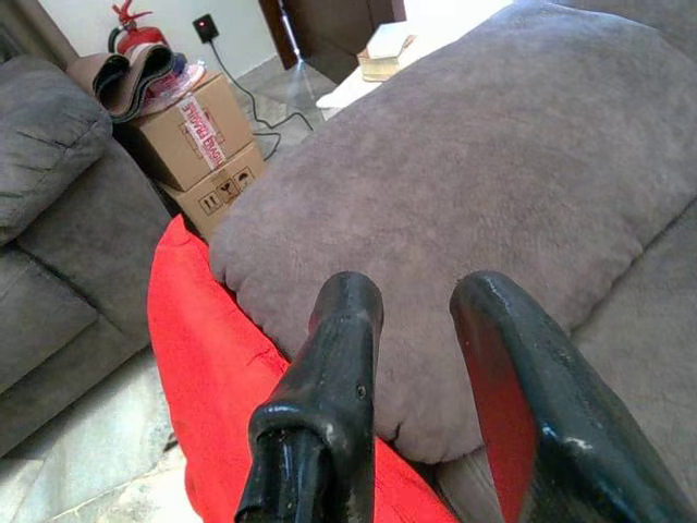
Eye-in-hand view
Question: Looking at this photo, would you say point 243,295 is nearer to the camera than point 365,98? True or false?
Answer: true

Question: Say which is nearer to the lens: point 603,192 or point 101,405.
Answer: point 603,192

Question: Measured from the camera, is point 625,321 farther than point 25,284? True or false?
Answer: false

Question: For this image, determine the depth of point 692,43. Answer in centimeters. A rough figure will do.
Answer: 42 centimeters

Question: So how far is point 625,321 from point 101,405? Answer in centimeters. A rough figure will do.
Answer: 104 centimeters

